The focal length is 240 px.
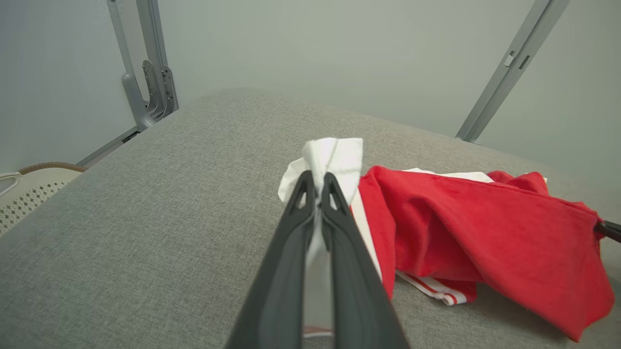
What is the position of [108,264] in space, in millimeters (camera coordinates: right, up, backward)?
(-145, -69, -165)

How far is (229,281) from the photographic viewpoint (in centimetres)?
17.0

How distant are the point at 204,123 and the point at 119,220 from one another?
0.16m

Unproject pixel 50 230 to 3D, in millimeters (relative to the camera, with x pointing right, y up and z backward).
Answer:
(-204, -48, -175)

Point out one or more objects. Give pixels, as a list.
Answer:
- red garment [485, 232]

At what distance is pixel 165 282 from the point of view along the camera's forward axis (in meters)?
0.16

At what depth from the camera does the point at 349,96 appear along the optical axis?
0.64m

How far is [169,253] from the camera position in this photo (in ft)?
0.58

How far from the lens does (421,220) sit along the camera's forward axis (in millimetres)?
173

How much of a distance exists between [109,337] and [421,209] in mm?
219

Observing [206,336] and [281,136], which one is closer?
[206,336]

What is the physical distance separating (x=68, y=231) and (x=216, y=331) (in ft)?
0.47

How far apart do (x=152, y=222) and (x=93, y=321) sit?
0.243 ft

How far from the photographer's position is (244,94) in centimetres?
39.2

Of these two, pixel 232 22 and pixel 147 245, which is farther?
pixel 232 22

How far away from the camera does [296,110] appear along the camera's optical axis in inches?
14.69

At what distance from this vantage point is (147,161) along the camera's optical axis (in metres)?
0.24
